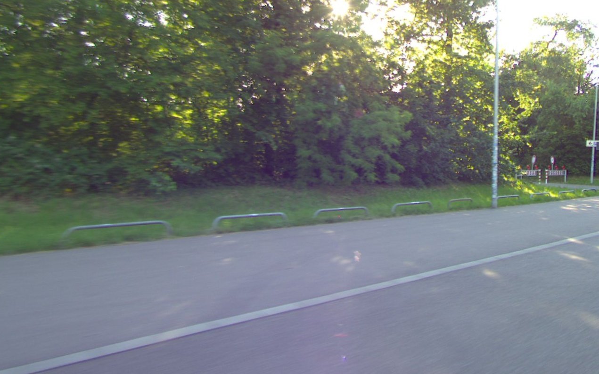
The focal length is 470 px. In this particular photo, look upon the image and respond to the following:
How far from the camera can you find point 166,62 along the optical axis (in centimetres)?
1387

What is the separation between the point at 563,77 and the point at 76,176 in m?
40.1

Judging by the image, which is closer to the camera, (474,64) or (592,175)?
(474,64)

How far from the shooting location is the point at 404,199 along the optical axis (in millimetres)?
16968

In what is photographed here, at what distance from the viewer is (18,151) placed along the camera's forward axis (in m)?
12.4

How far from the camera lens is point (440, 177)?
23.3m

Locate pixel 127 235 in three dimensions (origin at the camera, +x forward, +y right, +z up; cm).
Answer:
(934, -327, -89)

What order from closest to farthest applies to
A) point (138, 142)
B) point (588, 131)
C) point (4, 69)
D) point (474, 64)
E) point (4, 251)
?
point (4, 251)
point (4, 69)
point (138, 142)
point (474, 64)
point (588, 131)

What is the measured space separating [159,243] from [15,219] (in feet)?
13.3

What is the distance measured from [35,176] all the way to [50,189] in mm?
463

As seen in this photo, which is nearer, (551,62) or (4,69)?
(4,69)

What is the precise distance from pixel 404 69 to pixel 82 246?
52.5 ft

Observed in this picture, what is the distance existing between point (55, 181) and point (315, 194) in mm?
7768

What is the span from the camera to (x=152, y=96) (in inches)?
505

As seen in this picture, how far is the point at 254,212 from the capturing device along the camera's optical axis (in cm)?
1248

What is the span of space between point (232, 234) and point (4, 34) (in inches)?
327

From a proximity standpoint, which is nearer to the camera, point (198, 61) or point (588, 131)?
point (198, 61)

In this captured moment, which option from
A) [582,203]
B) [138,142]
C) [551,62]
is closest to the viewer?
[138,142]

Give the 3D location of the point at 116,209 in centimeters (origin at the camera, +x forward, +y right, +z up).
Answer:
(1240, -463, -53)

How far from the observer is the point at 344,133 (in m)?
17.0

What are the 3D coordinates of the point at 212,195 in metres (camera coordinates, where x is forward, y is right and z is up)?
(14.62, -2.62, -0.25)

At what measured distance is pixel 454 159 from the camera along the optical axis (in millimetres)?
20833

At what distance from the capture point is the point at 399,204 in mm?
14572
